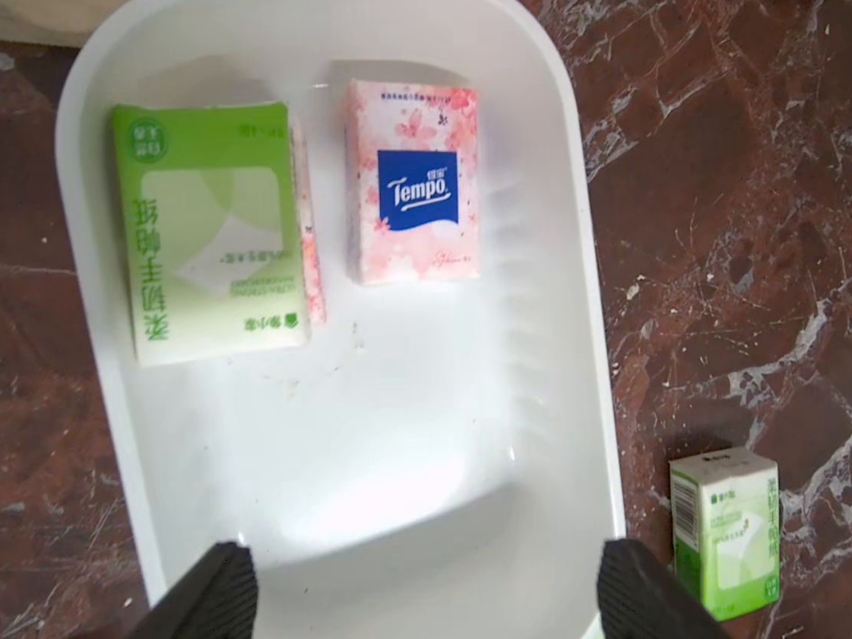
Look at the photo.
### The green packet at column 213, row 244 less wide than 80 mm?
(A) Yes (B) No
(A) Yes

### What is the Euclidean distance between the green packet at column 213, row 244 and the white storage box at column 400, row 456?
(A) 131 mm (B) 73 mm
(A) 131 mm

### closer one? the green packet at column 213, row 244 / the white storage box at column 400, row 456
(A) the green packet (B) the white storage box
(A) the green packet

